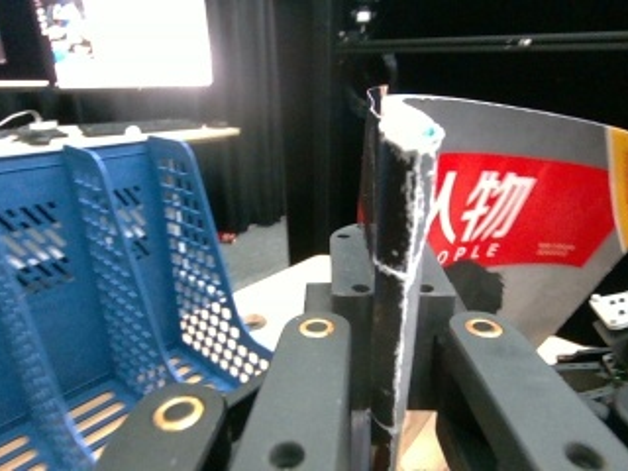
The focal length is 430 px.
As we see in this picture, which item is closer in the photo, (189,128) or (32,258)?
(32,258)

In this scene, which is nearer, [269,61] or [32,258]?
[32,258]

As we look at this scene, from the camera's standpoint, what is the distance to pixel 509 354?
6.5cm

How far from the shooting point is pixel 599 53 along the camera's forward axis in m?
1.026

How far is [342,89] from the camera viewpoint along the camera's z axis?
1636mm

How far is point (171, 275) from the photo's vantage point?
0.513 m

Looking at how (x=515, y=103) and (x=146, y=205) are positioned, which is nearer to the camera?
(x=146, y=205)

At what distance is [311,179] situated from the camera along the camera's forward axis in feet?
5.771

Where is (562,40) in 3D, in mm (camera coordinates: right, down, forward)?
(636, -500, 1056)

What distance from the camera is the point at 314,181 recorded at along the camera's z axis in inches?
69.72

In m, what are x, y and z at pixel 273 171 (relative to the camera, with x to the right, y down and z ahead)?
(-0.259, -0.417, 2.809)

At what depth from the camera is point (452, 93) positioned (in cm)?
134.2

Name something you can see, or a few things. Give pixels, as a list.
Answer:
- magazine [523,210]

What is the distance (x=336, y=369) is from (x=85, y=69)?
189.0 cm

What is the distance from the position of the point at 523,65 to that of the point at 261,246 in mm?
1767

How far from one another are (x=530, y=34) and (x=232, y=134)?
1.107m

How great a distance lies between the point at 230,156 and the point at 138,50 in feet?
2.964

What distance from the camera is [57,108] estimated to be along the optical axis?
178.4 cm
